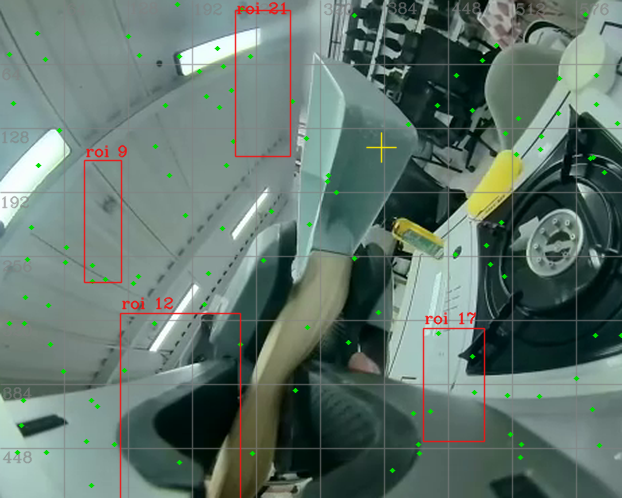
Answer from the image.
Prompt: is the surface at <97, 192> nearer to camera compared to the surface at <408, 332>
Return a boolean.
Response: false

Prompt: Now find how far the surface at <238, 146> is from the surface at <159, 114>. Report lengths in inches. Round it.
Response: ~57 inches

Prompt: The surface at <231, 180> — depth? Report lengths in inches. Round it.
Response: Approximately 116 inches.

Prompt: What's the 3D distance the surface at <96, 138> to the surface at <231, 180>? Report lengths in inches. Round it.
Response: Somewhere around 85 inches.

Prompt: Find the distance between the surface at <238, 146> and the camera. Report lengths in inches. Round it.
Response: It's about 107 inches away.

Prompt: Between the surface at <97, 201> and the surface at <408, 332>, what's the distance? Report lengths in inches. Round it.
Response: roughly 83 inches

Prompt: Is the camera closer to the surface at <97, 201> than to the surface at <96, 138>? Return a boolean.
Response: false

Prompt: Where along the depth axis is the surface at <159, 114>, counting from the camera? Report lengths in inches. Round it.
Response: Estimated at 52 inches.

